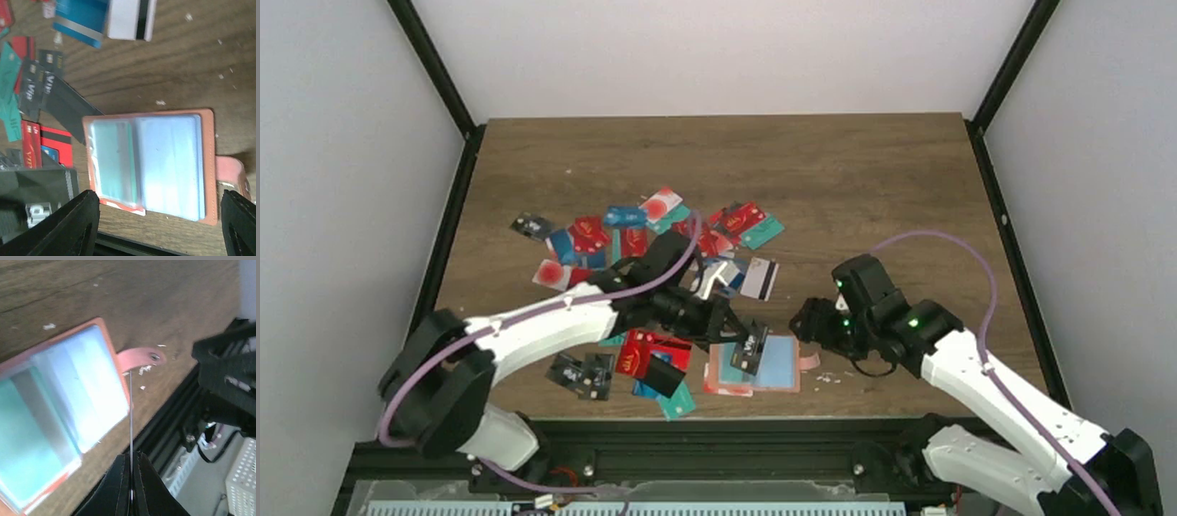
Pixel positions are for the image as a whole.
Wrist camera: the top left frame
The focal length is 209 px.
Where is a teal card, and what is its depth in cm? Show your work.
Pixel: (112, 160)
Edges: (109, 120), (116, 200)
Span in pixels = sqrt((116 - 109)**2 + (200 - 120)**2) = 80 px
True span ~ 9.1 cm
Depth = focal length * true span / span in pixels = 209 * 9.1 / 80 = 23.8 cm
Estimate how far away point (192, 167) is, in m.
0.184
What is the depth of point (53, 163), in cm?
30.4
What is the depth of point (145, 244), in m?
0.239
